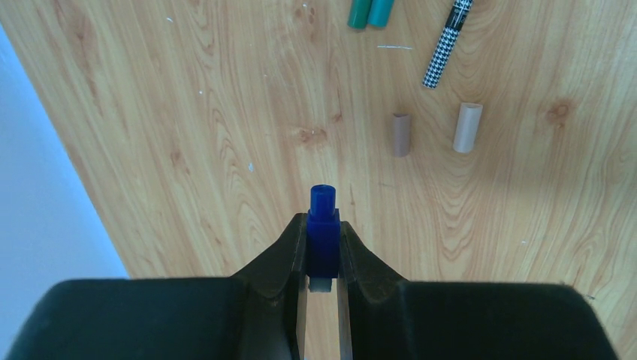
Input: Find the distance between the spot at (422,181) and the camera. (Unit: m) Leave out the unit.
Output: 0.243
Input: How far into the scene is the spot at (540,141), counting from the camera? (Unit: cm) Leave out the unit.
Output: 19.6
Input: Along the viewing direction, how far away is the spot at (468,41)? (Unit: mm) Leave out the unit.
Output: 189
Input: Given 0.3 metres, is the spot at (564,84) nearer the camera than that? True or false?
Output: True.
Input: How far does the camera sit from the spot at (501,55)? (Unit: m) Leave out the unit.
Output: 0.185
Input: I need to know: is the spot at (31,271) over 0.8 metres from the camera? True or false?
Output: False.
